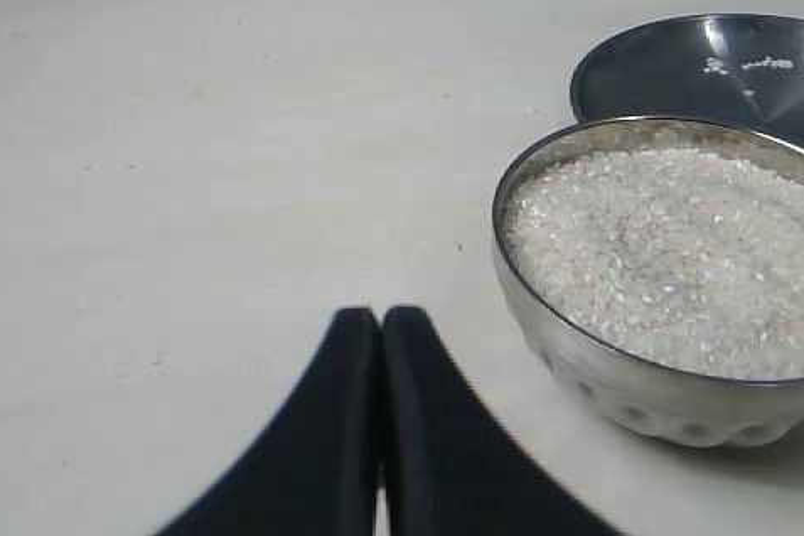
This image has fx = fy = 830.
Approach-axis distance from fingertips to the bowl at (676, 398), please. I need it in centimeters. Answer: The bowl at (676, 398): 10.1cm.
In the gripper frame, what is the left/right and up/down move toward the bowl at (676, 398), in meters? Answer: It's 0.087m right and 0.081m down in the gripper's frame.
